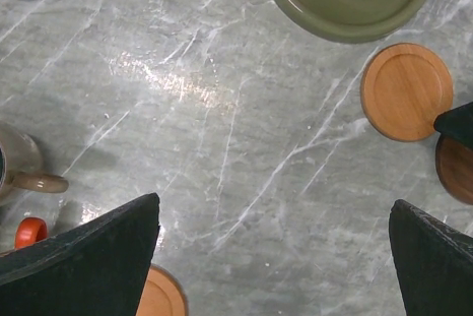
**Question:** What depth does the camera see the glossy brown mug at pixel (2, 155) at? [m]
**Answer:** around 0.230 m

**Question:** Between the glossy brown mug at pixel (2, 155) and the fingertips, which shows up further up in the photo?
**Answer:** the glossy brown mug at pixel (2, 155)

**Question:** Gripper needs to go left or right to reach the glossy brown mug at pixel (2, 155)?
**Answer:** left

